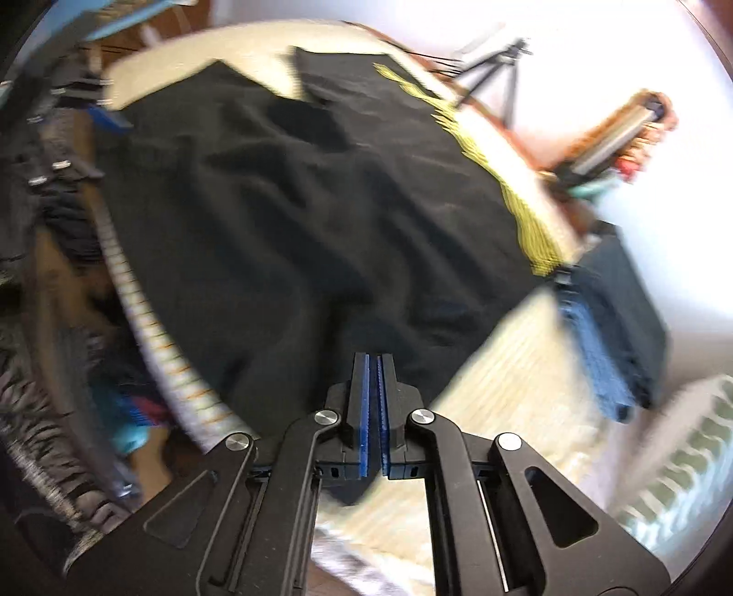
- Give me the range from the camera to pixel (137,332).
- Somewhere near 153 mm.
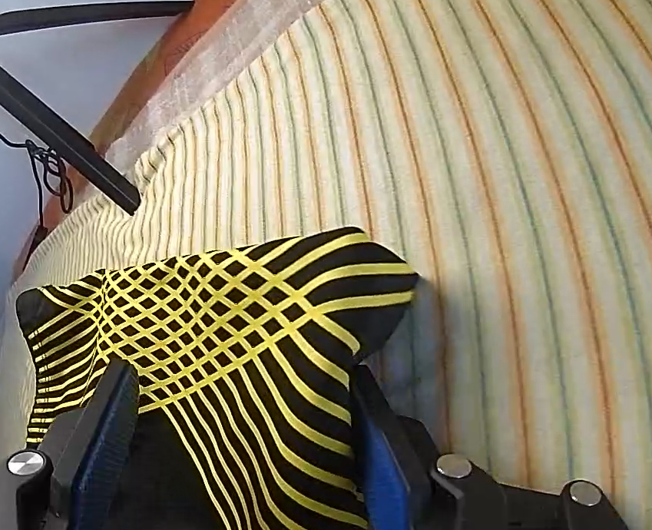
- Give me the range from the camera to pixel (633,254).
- Somewhere near 85 mm.
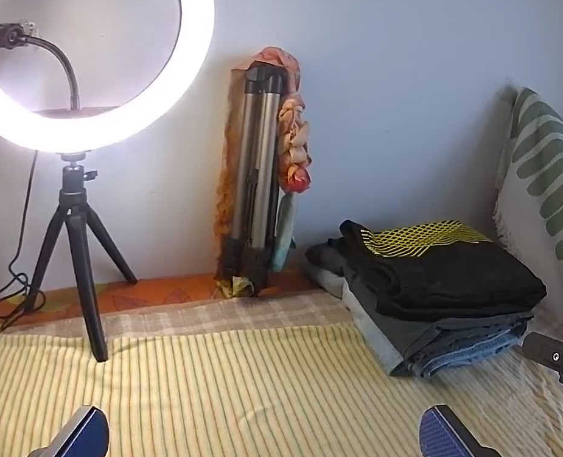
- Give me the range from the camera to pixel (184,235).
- Somewhere near 511 mm.
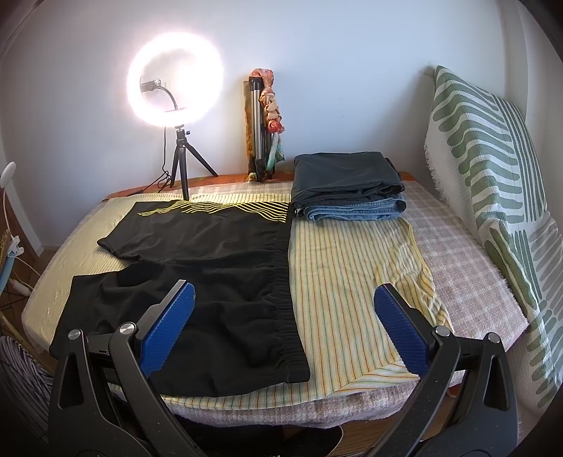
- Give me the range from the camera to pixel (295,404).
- Somewhere near 180 mm.
